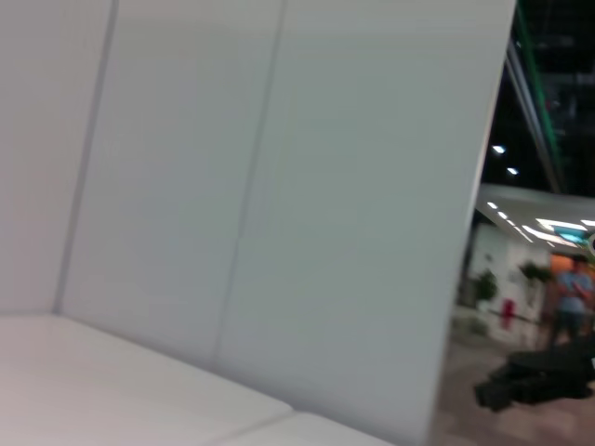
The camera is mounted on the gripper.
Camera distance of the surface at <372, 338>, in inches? Around 35.2 inches.
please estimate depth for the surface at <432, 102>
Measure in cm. It's roughly 87.9 centimetres from the lens.
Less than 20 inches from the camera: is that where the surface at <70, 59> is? Nope.
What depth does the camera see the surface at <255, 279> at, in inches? Roughly 39.1 inches.
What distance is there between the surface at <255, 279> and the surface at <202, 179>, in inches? About 8.5 inches, straight-line.
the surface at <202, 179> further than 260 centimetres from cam Nope.
